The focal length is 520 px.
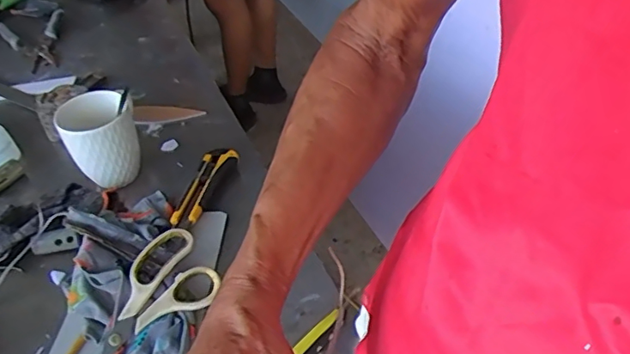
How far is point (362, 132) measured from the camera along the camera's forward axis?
1.250ft

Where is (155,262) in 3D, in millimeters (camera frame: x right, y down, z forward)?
(-163, 87, 535)

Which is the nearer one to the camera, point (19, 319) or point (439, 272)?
point (439, 272)

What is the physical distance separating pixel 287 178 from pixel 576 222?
186 mm

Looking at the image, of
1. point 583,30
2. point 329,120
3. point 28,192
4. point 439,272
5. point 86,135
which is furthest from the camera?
point 28,192

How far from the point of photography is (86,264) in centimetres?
51.3

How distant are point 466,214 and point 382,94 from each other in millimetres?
158

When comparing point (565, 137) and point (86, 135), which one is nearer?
point (565, 137)

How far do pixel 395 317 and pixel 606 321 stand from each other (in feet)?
0.378

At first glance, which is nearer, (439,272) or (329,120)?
(439,272)

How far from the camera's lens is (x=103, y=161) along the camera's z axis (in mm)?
611

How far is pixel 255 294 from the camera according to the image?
304 mm

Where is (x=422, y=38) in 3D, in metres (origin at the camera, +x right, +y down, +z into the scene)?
(0.081, -0.104, 0.395)

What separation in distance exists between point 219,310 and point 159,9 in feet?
3.021

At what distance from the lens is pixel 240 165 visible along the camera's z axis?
669 mm

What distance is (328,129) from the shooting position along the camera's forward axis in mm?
364

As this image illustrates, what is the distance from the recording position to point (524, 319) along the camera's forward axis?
0.231 metres

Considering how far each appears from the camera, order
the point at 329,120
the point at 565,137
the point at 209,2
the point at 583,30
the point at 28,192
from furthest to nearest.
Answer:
the point at 209,2, the point at 28,192, the point at 329,120, the point at 565,137, the point at 583,30

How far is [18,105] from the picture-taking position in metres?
0.806

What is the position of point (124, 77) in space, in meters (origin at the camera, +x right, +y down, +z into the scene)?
(-0.311, -0.162, 0.857)

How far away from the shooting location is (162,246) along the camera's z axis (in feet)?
1.774

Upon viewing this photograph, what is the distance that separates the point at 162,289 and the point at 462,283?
345mm

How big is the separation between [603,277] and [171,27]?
0.961m
